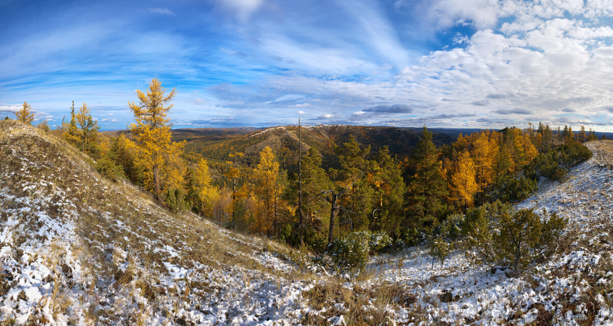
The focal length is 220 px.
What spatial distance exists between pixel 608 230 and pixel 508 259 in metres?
7.01

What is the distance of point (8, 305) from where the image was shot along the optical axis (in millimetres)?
3787

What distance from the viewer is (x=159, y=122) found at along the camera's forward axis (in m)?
20.2

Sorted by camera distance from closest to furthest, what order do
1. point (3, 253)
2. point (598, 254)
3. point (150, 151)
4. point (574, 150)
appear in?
1. point (3, 253)
2. point (598, 254)
3. point (150, 151)
4. point (574, 150)

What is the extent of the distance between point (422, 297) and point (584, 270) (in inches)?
192

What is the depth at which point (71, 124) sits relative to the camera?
87.0 feet

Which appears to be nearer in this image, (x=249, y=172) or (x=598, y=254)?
(x=598, y=254)

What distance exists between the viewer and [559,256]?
7836 mm

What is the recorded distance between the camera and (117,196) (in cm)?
1115

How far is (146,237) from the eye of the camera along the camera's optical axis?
8.45 m

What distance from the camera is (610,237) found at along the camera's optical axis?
8977 millimetres

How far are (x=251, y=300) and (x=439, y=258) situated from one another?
442 inches

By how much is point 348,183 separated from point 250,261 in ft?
56.4

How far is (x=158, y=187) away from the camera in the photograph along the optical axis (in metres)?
20.2

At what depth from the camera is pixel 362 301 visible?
5.75m

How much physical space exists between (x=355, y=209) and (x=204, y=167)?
23.7 m

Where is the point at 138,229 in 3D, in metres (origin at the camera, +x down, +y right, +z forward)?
(2.61, -6.63, 8.86)

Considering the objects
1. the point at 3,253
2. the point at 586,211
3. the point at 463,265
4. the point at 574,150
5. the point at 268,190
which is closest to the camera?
the point at 3,253

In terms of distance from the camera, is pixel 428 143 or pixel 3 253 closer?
pixel 3 253

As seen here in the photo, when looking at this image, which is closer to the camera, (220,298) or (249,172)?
(220,298)

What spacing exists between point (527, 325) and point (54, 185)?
15.1m

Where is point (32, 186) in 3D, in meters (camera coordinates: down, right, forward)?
(0.83, -9.53, 7.80)

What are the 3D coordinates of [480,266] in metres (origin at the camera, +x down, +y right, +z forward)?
(4.17, 7.04, 9.05)
